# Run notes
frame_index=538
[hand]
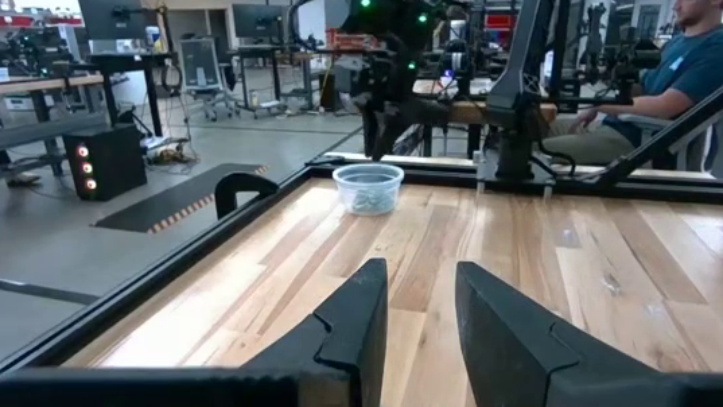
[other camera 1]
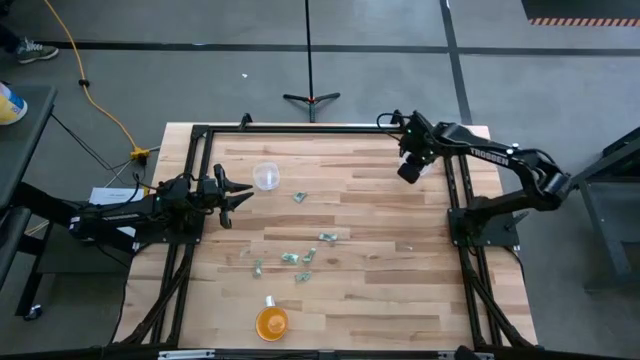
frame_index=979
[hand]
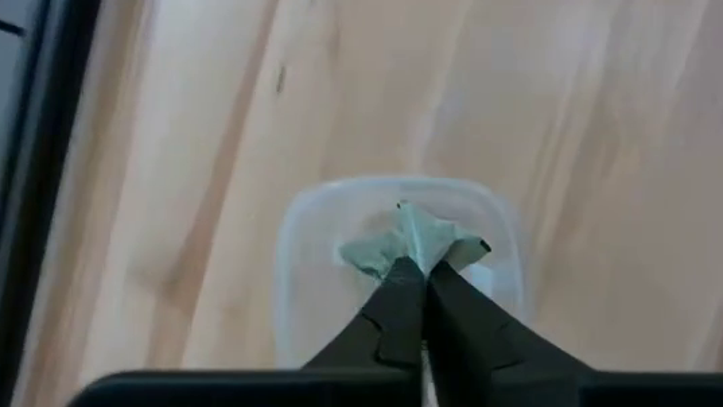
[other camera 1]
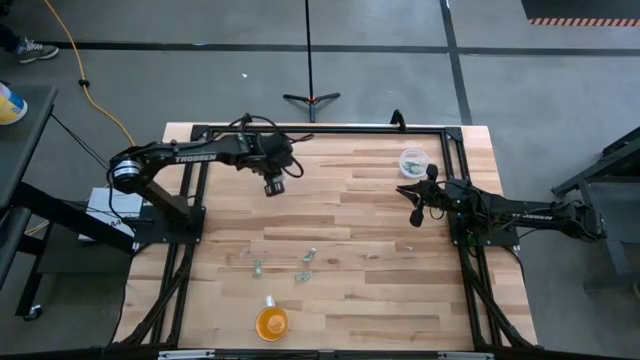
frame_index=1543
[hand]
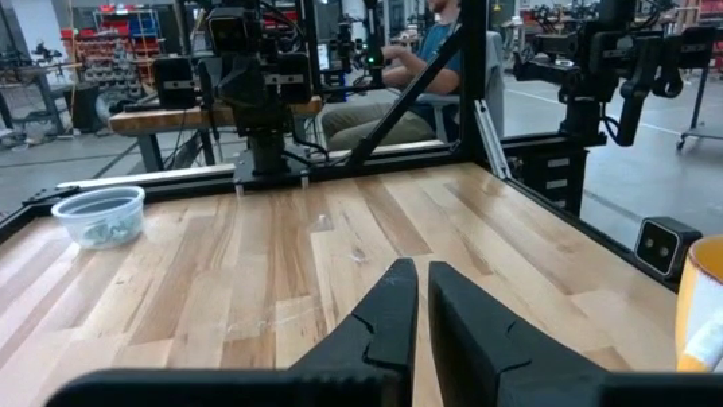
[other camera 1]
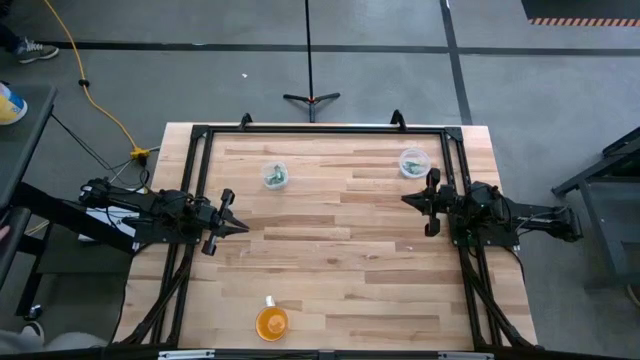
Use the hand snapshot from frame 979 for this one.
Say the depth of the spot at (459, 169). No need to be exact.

Depth: 0.2 m.

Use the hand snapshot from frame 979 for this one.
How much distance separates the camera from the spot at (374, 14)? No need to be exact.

Around 0.2 m.

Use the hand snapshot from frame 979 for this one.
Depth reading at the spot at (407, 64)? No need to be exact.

0.2 m or so.

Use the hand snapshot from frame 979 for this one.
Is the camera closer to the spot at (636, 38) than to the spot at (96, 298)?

Yes.

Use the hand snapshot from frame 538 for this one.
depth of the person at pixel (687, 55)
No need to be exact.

Approximately 1.4 m.

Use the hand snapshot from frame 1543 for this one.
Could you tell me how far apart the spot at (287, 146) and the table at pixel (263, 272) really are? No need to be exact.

Looks like 0.3 m.

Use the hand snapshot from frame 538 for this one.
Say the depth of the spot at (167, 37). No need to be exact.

It's about 4.0 m away.

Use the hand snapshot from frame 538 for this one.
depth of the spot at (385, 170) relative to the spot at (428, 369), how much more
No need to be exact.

It's 0.3 m deeper.

